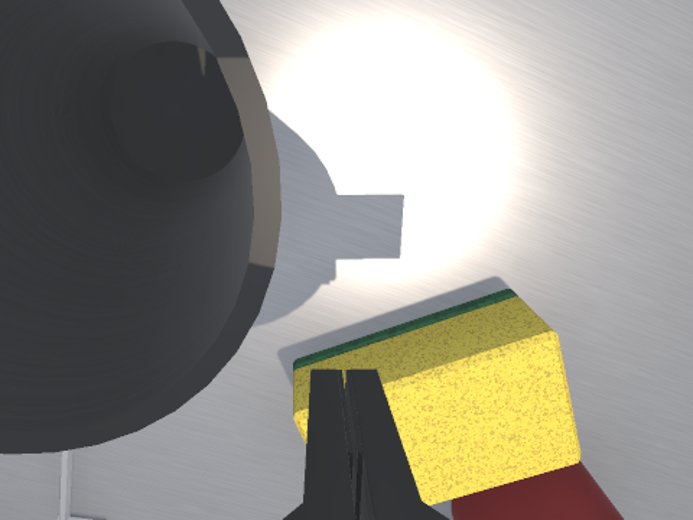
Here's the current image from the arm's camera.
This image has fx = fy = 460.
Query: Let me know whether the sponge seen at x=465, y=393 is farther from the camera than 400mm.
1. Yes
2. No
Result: 2
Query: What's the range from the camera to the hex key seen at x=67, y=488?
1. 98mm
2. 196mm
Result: 2
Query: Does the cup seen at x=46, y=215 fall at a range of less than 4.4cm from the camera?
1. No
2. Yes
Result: 1
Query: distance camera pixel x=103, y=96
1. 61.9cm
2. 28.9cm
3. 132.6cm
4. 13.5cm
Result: 4
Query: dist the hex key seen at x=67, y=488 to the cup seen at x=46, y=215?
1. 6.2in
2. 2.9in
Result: 1
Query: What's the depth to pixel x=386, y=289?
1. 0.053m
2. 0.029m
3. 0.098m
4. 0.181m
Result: 4
